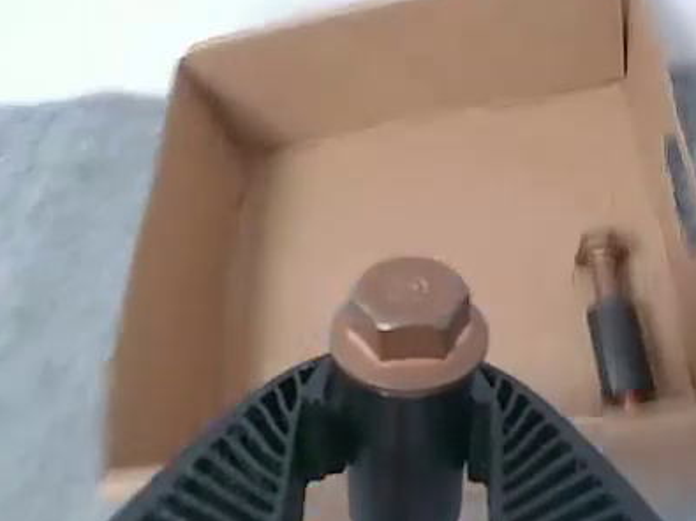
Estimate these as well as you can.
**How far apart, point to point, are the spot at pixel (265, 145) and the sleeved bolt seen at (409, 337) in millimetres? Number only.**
298

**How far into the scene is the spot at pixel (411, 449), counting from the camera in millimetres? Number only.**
117

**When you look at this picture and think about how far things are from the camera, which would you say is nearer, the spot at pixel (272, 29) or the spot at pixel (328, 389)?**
spot at pixel (328, 389)

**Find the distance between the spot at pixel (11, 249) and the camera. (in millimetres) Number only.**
430

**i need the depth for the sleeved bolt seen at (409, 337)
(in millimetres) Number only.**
109

